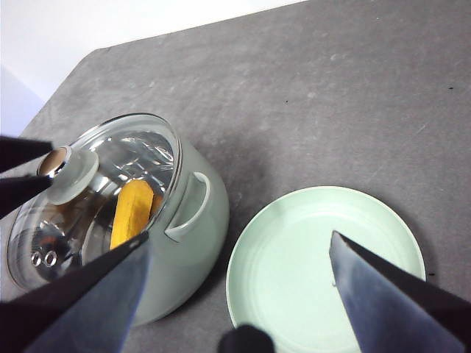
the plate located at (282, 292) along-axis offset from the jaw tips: 6.9 in.
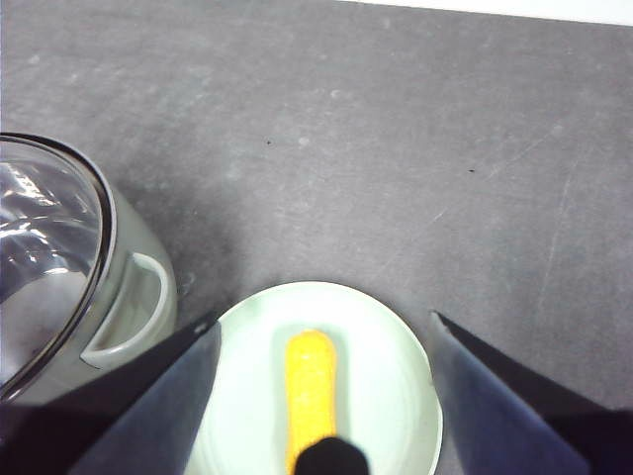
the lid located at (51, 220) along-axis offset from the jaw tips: 9.5 in.
